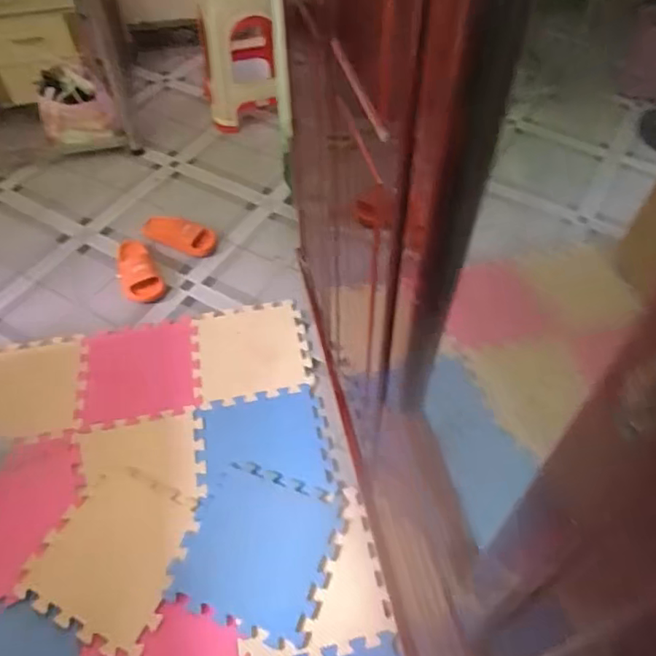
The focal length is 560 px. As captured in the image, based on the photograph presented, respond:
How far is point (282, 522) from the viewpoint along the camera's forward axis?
1.218m

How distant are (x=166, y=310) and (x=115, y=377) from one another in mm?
216

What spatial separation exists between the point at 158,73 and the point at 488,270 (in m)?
1.369

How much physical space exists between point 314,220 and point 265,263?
0.223 m

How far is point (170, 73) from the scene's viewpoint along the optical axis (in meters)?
1.978

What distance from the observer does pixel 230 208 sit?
1.743 m

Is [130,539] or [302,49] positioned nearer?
[130,539]

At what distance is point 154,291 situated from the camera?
1.524 metres

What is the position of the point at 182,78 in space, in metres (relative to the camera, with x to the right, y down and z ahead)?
(-0.513, -0.882, 1.941)

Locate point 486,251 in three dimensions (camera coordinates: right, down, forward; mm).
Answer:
(569, -277, 1983)

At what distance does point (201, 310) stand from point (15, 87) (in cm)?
99.1

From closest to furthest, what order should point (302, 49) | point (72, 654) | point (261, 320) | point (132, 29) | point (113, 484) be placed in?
1. point (72, 654)
2. point (113, 484)
3. point (261, 320)
4. point (302, 49)
5. point (132, 29)

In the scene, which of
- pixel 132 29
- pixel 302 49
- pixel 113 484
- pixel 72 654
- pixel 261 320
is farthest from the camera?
pixel 132 29

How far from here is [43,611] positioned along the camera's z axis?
3.690 feet

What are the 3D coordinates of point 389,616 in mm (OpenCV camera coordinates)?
(120, 552, 1117)

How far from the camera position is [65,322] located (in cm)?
150.5

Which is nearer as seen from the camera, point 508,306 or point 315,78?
point 508,306

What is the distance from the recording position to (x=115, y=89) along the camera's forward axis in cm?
193.9

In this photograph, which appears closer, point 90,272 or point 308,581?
point 308,581

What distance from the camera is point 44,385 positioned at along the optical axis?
1.385m

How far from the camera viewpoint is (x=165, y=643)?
1106mm

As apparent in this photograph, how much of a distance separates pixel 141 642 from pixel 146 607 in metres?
0.057

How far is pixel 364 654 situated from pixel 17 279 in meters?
1.272
